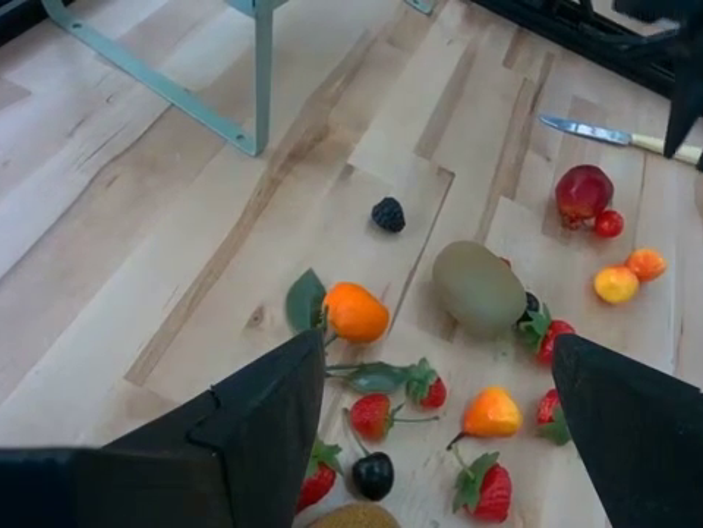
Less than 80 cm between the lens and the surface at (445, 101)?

Yes

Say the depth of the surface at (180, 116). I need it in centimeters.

The camera sees the surface at (180, 116) at a depth of 38.6 cm.

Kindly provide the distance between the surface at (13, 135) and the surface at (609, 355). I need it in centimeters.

Between the surface at (13, 135) and the surface at (609, 355), the distance is 40.0 cm.

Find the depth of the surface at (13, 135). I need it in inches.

The z-distance from the camera to the surface at (13, 135) is 13.8 in.

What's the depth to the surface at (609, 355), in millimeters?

In this image, the depth of the surface at (609, 355) is roughly 87 mm.

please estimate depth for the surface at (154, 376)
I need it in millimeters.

The surface at (154, 376) appears at a camera distance of 286 mm.

